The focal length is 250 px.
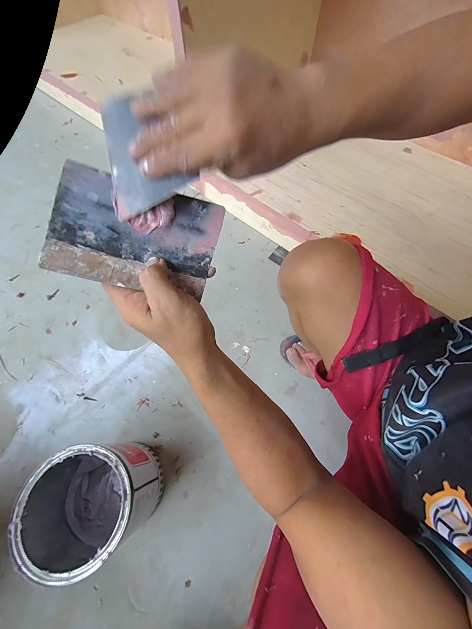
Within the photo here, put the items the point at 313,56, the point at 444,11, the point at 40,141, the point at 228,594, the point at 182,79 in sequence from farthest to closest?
the point at 40,141 > the point at 313,56 > the point at 444,11 > the point at 228,594 > the point at 182,79

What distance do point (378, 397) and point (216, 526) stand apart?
441 millimetres

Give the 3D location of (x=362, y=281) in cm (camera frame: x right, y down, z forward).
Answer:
(15.6, -4.1, 31.6)

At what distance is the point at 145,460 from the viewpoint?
47.9cm

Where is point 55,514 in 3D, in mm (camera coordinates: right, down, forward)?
(-295, 328, 418)

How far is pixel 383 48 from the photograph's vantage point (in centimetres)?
78.8

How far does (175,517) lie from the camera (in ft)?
1.68

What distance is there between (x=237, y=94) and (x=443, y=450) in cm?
30.7

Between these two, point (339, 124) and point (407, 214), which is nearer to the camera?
point (339, 124)

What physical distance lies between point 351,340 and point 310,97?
0.27m

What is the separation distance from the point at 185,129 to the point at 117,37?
170.5cm

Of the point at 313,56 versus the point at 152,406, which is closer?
the point at 152,406

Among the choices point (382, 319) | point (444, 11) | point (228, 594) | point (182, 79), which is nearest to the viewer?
point (182, 79)

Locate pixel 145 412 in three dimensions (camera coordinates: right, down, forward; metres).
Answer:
(-0.217, 0.235, 0.610)

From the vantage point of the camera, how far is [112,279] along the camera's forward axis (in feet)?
0.70

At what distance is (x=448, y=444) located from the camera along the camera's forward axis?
207 mm

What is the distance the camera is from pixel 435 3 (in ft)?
2.22

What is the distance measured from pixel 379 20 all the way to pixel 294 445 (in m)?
1.20

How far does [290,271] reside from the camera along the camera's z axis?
1.077 feet

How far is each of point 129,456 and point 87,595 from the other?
27.8 cm

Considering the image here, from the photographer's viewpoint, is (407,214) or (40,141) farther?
(40,141)

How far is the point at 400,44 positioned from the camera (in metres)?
0.74

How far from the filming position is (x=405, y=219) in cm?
79.9
